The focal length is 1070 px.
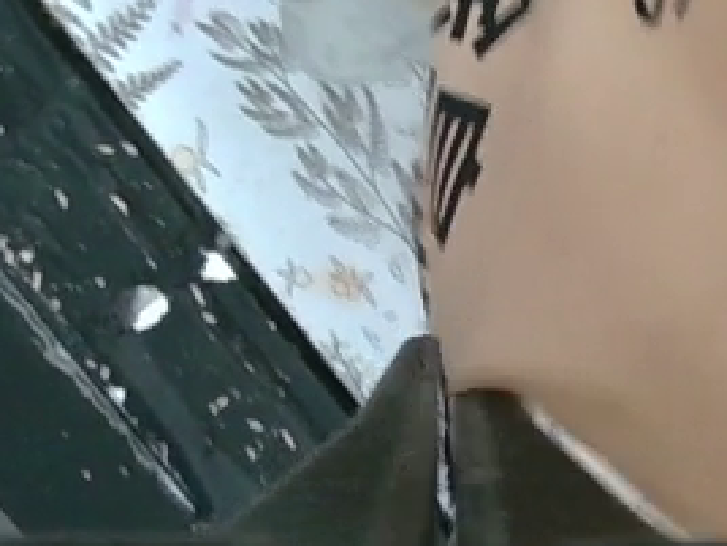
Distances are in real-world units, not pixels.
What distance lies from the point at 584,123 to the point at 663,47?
0.039 ft

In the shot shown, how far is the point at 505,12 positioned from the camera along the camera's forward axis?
0.415 ft

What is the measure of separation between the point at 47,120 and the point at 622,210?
0.903 feet

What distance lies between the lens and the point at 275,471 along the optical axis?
1.179ft

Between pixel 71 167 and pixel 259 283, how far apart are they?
71mm

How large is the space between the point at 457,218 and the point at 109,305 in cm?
24.7

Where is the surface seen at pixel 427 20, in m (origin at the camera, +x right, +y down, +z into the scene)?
(0.019, -0.076, 0.320)

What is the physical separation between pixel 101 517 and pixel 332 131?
0.503ft

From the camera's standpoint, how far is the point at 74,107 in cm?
34.7

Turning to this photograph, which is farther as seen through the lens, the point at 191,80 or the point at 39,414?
the point at 39,414

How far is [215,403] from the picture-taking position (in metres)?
0.358

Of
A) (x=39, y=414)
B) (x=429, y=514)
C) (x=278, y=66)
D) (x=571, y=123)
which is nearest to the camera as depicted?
(x=429, y=514)

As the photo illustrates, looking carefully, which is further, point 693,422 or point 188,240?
point 188,240

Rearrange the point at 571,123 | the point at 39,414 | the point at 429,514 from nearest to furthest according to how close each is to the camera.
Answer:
1. the point at 429,514
2. the point at 571,123
3. the point at 39,414

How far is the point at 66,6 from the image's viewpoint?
338 mm

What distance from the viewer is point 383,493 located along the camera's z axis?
0.091m

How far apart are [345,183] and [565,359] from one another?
0.224 metres

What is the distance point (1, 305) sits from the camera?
363mm

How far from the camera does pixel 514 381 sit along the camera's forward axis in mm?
119

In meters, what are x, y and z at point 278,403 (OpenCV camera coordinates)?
(-0.027, 0.042, 0.355)

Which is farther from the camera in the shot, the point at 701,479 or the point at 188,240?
the point at 188,240

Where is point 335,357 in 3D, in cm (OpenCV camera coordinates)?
(-0.9, 2.7, 34.5)

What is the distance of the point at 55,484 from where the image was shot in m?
0.372
